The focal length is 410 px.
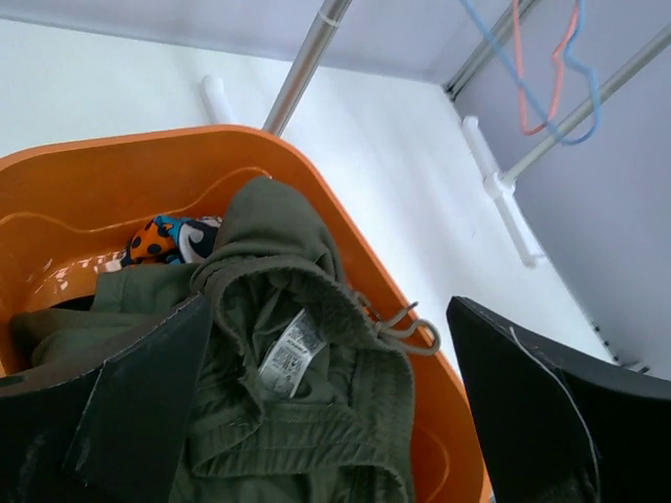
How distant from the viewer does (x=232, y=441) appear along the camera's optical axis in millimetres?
278

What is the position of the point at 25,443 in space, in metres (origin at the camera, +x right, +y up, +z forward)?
(-0.046, -0.028, 0.060)

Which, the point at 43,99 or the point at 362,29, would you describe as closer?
the point at 43,99

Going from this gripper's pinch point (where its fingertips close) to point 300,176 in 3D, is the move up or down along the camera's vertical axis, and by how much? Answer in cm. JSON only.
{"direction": "up", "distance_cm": 9.6}

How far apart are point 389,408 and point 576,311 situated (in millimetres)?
593

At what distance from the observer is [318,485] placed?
0.946 ft

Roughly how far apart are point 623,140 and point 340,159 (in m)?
0.54

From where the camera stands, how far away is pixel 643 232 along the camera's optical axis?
29.31 inches

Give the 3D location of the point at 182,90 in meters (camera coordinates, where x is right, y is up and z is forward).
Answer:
(-0.228, 0.244, 0.600)

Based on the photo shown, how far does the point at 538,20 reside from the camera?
0.85 m

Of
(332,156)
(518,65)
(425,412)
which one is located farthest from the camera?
(518,65)

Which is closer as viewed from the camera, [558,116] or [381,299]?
[381,299]

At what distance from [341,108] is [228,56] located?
0.21 metres

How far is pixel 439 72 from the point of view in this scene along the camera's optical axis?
3.203 feet

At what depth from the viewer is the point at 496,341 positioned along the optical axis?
108 millimetres

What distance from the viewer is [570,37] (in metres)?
0.78

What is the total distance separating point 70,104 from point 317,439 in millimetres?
503

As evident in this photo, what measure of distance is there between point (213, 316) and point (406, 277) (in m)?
0.40

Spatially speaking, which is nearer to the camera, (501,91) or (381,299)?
(381,299)

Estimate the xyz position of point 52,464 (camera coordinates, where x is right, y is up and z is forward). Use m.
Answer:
(-0.047, -0.034, 0.066)

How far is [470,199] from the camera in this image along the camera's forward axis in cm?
78.2

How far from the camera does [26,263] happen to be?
33.8cm

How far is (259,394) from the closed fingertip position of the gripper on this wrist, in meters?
0.17

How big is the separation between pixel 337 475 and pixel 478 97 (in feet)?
3.08

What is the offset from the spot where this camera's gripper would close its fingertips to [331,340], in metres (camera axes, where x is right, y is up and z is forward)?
(-0.002, -0.046, 0.166)

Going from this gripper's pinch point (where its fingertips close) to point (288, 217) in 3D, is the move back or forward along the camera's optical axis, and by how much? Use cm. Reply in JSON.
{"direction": "forward", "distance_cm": 16.2}

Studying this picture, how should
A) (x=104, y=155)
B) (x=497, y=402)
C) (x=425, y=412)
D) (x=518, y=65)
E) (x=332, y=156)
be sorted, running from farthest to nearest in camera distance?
(x=518, y=65), (x=332, y=156), (x=425, y=412), (x=104, y=155), (x=497, y=402)
